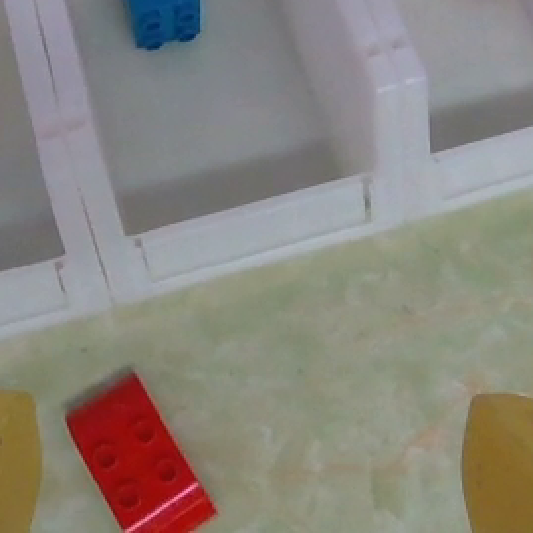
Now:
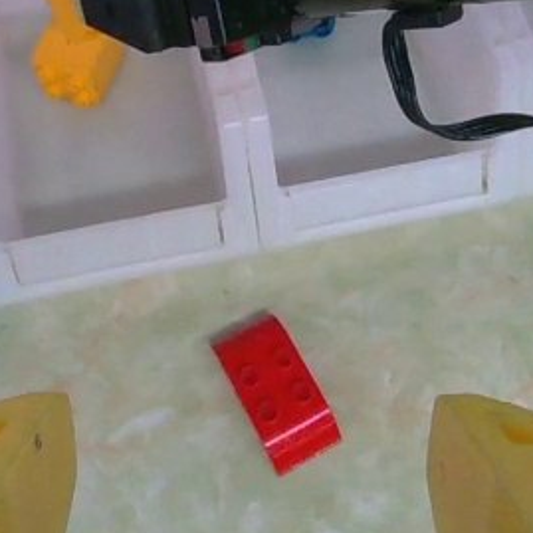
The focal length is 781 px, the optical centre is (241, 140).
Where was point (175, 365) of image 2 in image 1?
hidden
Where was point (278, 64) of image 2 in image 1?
[138, 72]
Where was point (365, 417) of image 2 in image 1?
[244, 483]
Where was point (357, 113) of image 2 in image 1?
[229, 128]
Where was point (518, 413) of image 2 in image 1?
on the gripper
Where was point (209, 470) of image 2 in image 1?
out of view
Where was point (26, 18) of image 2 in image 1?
out of view
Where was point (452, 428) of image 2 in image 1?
on the gripper
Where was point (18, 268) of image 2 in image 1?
out of view
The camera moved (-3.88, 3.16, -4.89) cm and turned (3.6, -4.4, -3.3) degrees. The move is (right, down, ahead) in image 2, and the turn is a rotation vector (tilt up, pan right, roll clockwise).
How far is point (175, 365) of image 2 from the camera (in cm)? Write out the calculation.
In image 1: hidden, so can't triangulate
Depth ≈ 35.2 cm
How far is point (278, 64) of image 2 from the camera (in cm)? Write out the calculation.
In image 1: (138, 72)
Lens distortion: small
With the camera's turn undone = (138, 72) rotated by (-3.6, 4.4, 3.3) degrees = (201, 118)
Shift in x = 201 - 278 = -77 px
Pixels from centre = 201 - 241 = -40 px
Depth = (focal length · move right - pixels from centre · move ahead) / shift = (781 · (-3.88) - (-40) · (-4.89)) / (-77) = (-3030.28 - 195.6) / (-77) = -3225.88 / (-77) = 41.9 cm
